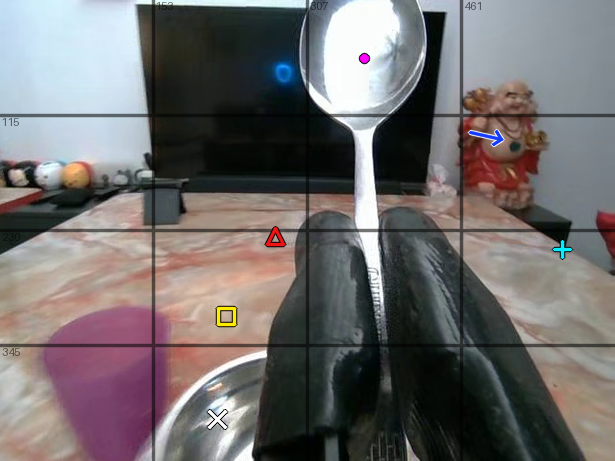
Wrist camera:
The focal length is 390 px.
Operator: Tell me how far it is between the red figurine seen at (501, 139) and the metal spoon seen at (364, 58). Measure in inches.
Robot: 49.2
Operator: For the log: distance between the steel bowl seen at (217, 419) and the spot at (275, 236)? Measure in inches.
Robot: 15.0
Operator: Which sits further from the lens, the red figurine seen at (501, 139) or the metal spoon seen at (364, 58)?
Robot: red figurine
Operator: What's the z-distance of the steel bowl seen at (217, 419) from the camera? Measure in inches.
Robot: 8.3
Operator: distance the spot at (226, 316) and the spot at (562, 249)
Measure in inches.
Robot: 19.4
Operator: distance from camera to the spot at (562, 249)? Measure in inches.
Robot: 22.3
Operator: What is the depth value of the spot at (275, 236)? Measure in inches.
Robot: 23.0
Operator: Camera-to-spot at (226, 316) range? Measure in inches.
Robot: 14.7
